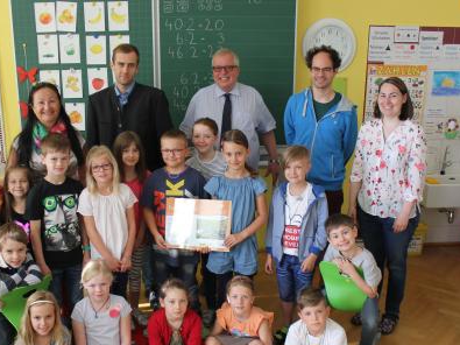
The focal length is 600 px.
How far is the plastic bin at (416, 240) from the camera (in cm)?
551.6
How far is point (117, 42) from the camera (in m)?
4.79
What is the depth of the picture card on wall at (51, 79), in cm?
486.3
